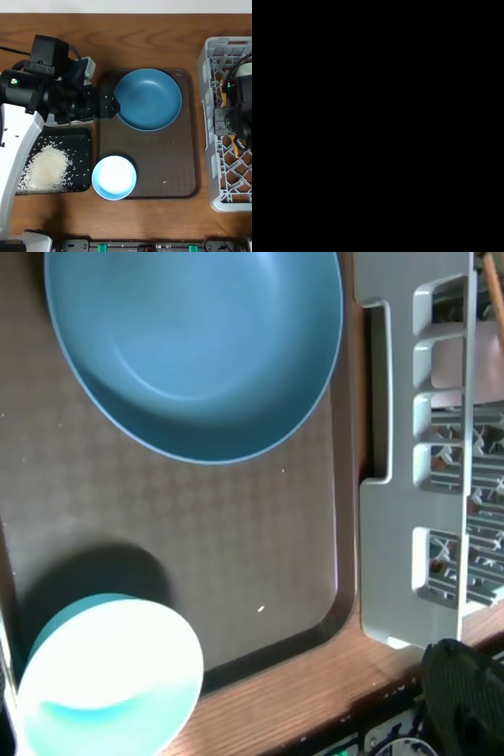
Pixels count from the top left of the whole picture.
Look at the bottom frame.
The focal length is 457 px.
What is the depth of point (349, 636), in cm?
45.1
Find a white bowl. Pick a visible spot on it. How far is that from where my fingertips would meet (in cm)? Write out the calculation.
Where the fingertips would meet: at (204, 665), depth ≈ 9.5 cm
White bowl: at (109, 678), depth ≈ 33.5 cm
Forward = object depth - fingertip depth = 33.5 - 9.5 = 24.0 cm
Right of the fingertips ≈ -7.2 cm
Down from the fingertips ≈ 9.4 cm
Distance = √(forward² + right² + down²) = √(24.0² + (-7.2)² + 9.4²) = 26.8 cm
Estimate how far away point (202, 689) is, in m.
0.374
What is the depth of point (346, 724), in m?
0.461
